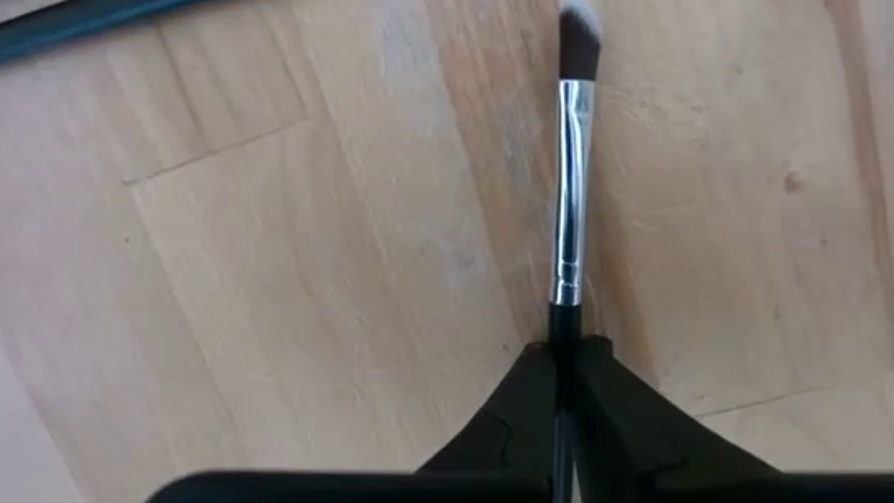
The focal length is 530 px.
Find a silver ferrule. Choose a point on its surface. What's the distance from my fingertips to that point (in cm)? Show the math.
Where the fingertips would meet: at (552, 361), depth ≈ 10.9 cm
Silver ferrule: at (574, 89), depth ≈ 9.0 cm
Ahead = object depth - fingertip depth = 9.0 - 10.9 = -1.9 cm
Right of the fingertips ≈ 0.2 cm
Down from the fingertips ≈ -4.9 cm
Distance = √(ahead² + right² + down²) = √((-1.9)² + 0.2² + (-4.9)²) = 5.3 cm
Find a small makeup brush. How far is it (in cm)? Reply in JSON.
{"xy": [578, 18], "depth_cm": 8.8}
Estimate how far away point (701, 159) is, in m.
0.094
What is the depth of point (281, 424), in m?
0.112
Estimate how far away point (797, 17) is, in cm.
8.7
